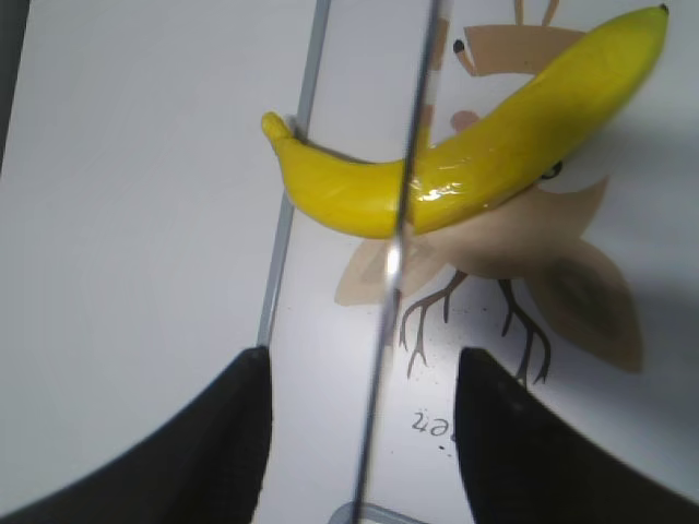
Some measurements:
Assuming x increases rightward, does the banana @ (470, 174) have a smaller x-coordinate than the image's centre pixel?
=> no
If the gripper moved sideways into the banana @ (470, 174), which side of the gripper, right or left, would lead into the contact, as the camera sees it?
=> right
